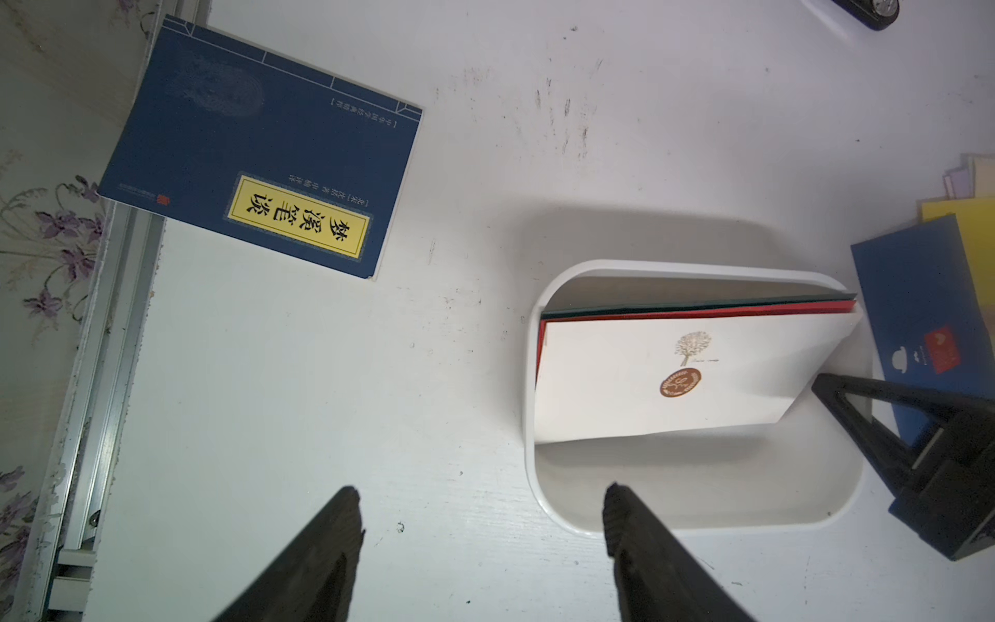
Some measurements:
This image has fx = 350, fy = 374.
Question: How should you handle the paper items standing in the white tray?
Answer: Grip gently so they don't crease.

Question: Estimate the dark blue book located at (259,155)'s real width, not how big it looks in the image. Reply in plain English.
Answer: 12.9 cm or so.

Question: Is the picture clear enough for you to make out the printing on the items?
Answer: Yes, the larger printing is sharp enough to make out, though the smallest text is hard to read.

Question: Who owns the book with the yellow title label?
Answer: I can't tell from the photo.

